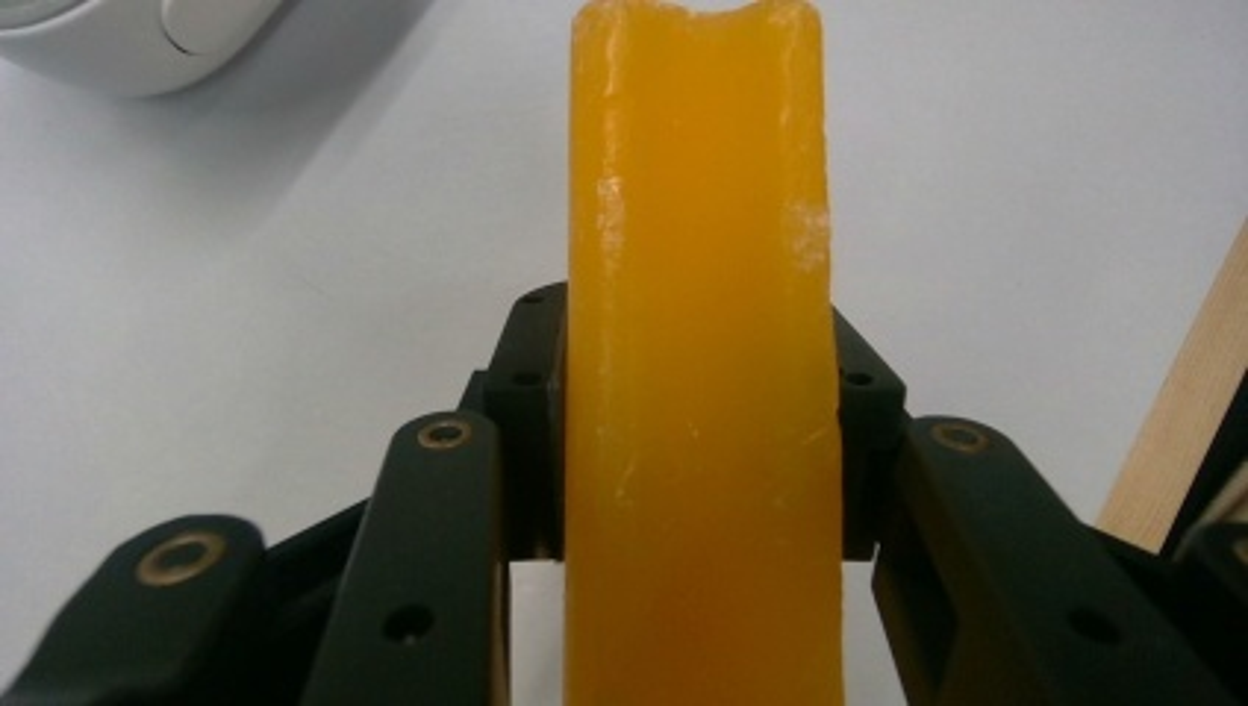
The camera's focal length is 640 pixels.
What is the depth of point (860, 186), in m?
0.19
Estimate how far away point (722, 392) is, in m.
0.08
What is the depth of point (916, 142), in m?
0.19
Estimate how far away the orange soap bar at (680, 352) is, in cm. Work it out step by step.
Real span ≈ 3.3 cm
Edges: (569, 352), (834, 352)
Apparent span = 834 - 569 = 265 px
Distance = focal length × real span / apparent span = 640 × 3.3 / 265 = 8.0 cm
